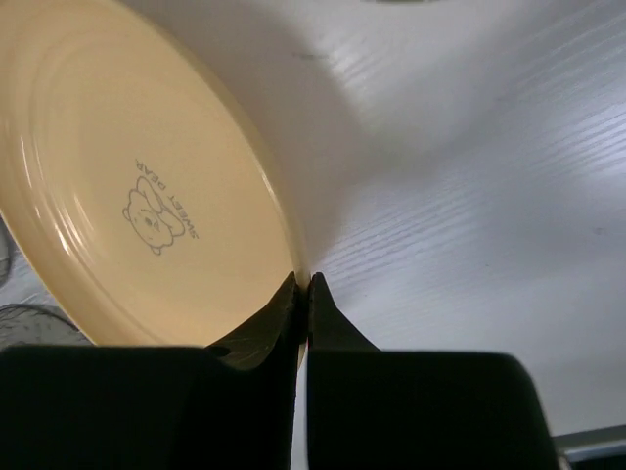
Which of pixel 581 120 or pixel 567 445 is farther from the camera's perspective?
pixel 567 445

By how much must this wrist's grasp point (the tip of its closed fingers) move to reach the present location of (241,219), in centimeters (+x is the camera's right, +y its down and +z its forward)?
(-3.0, -2.5, 2.0)

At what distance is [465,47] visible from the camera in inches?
5.54

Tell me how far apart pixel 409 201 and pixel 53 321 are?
0.250 metres

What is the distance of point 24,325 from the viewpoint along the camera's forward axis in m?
0.264

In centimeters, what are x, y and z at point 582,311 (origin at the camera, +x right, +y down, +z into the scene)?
(12.2, 3.7, 17.8)

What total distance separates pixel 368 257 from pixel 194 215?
8.6 cm

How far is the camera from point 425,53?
0.475 feet

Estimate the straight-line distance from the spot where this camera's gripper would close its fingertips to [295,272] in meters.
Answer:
0.008

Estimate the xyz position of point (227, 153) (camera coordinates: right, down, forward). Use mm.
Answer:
(-39, -33, 159)

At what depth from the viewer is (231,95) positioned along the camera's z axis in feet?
0.540

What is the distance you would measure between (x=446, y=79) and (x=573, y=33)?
1.71 inches

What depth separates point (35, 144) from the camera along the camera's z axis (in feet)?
0.648

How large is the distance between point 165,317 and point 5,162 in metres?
0.118

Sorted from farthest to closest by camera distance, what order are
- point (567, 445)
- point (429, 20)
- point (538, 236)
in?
point (567, 445) → point (538, 236) → point (429, 20)

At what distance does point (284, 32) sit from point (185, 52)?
0.040 meters

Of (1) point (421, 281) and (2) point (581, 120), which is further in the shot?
(1) point (421, 281)

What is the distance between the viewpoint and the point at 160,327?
22.3 centimetres

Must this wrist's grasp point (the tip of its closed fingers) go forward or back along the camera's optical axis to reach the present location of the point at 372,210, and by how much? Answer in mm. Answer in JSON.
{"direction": "forward", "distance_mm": 30}

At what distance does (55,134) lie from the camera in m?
0.192

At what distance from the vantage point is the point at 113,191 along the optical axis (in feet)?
0.637

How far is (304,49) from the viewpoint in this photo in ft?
0.507

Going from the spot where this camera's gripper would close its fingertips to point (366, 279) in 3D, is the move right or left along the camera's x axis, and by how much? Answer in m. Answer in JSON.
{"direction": "right", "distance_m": 0.029}

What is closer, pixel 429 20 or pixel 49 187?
pixel 429 20

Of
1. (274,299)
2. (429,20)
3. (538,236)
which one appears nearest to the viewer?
(274,299)

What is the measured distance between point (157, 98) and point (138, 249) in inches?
3.38

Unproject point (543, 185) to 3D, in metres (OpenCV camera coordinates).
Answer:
(0.091, -0.019, 0.157)
